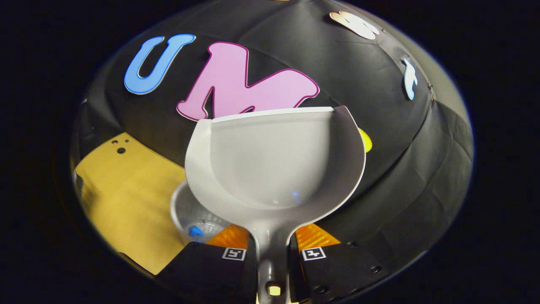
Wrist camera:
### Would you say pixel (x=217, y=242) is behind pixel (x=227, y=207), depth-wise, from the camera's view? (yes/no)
No

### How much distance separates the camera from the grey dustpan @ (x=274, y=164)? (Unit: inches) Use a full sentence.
The estimated depth of the grey dustpan @ (x=274, y=164) from the camera is 6.3 in.

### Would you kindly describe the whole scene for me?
A pale grey, scoop-shaped dustpan fills the middle of a circular fisheye view, with its handle running down towards the gripper at the bottom. Behind it is a dark surface with a blue U, a pink M and other light-coloured shapes on it. A flat tan piece with small dark holes is on the left, and two black-and-white square markers sit beside orange parts near the bottom.

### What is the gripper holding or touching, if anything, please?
The handle of a pale grey dustpan.

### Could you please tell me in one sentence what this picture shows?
It is a wide, round fisheye view of a pale scoop-shaped dustpan in front of a dark surface decorated with colourful letters.

